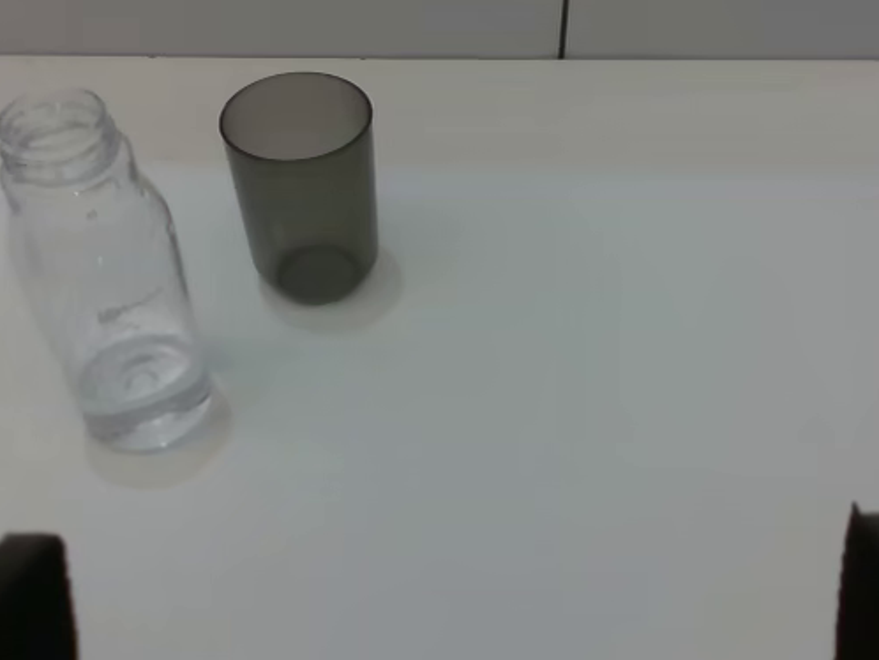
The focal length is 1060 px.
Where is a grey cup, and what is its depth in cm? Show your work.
Pixel: (293, 129)
Edges: (293, 73), (303, 302)
Size in pixels = √((303 - 293)² + (302 - 73)²) = 229 px
True size ≈ 11.1 cm
Depth = focal length × true size / size in pixels = 1060 × 11.1 / 229 = 51.4 cm
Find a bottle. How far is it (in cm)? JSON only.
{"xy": [94, 247], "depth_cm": 38.5}
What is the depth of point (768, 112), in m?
0.644
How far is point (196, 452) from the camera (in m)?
0.470
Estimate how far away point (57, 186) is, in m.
0.371
